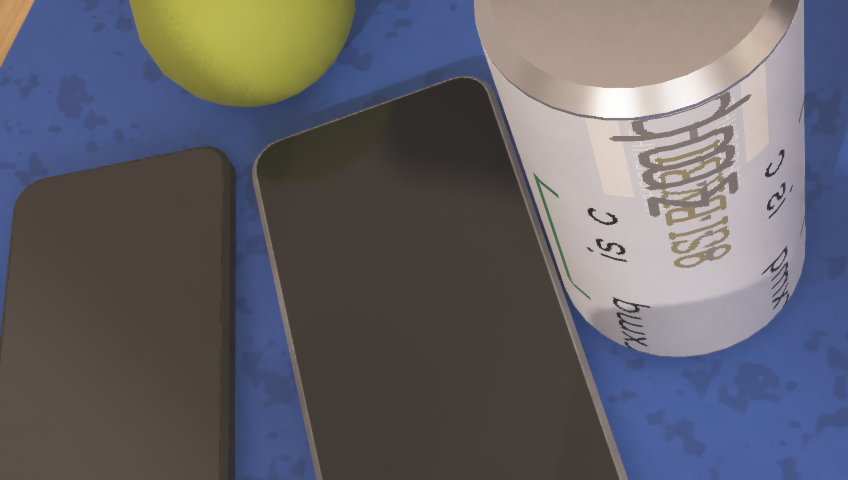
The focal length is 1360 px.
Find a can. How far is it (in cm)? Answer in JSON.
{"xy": [661, 158], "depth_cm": 27.0}
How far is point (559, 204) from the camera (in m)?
0.305
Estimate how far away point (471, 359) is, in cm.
36.4
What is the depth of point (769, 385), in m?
0.349
